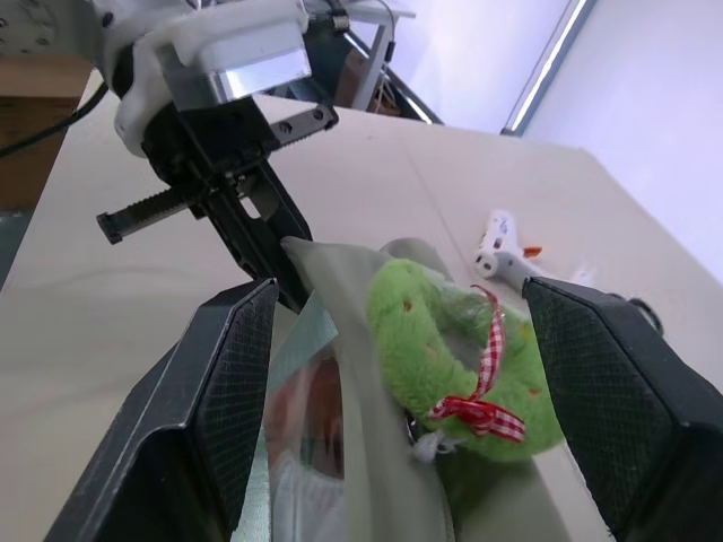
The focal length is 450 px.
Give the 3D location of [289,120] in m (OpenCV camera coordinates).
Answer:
(-0.031, -0.070, 0.207)

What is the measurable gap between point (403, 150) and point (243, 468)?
58.6 cm

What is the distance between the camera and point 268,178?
0.646 feet

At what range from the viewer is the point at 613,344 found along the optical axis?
0.225 ft

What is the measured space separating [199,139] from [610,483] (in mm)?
168

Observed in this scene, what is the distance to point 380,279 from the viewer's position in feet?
0.49

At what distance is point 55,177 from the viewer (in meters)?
0.38

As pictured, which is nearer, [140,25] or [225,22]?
[225,22]

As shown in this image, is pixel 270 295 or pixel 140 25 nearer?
pixel 270 295

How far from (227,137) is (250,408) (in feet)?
0.44

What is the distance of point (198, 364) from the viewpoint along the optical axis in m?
0.07

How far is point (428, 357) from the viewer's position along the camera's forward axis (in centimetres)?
13.3

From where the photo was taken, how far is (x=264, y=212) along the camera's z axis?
20.7cm

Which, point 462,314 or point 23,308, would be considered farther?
point 23,308

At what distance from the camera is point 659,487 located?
0.199 feet

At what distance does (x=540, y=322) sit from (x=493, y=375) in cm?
4.2

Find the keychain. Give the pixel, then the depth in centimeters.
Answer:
(452, 373), 13.4 centimeters

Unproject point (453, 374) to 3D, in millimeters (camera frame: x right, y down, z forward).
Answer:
(29, 31, 134)
